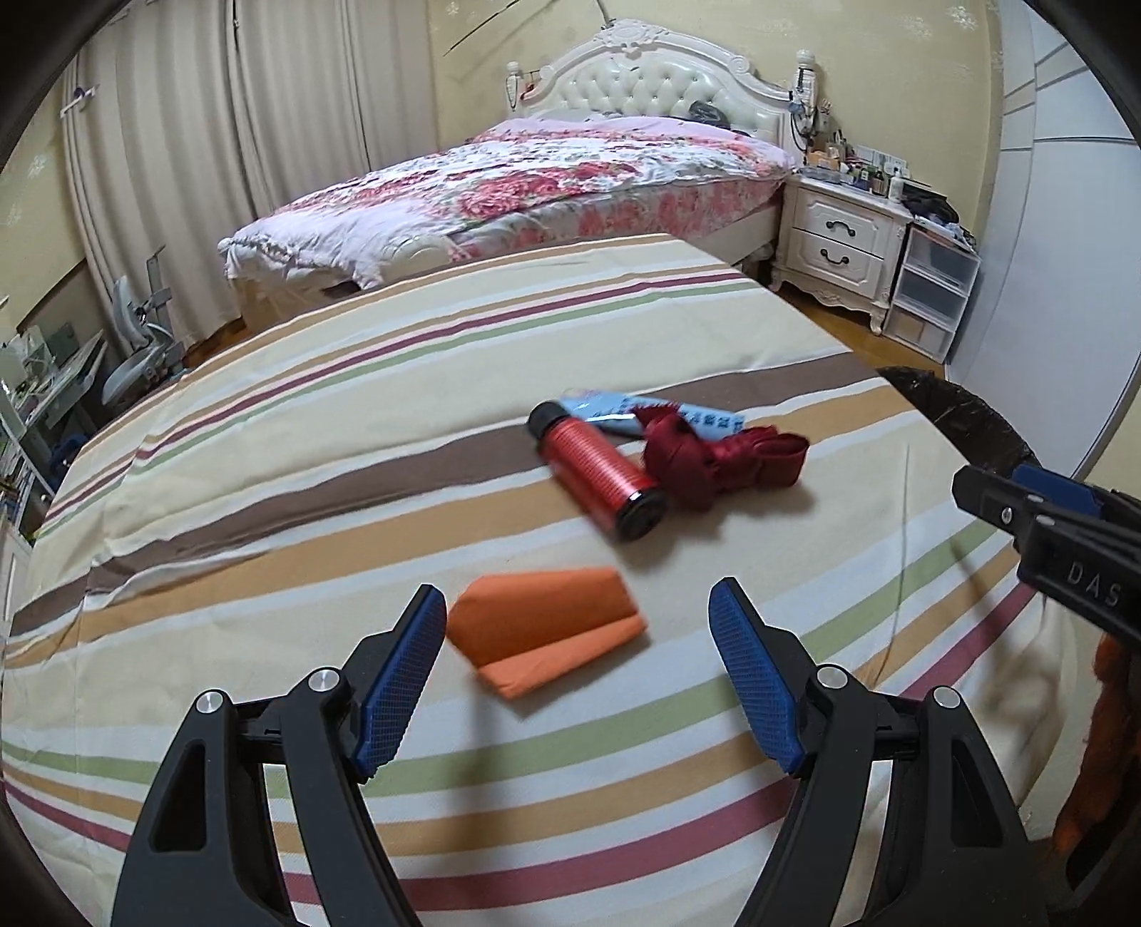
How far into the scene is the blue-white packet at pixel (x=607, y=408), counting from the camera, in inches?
8.0 inches from the camera.
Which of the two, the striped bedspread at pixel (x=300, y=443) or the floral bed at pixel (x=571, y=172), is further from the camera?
The floral bed is more distant.
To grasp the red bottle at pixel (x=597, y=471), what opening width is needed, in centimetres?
I'd put it at 2.4 centimetres.
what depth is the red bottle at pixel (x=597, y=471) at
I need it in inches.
The red bottle at pixel (x=597, y=471) sits about 6.2 inches away.
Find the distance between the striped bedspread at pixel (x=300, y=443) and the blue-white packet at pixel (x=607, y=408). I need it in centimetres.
About 17.3 centimetres apart.
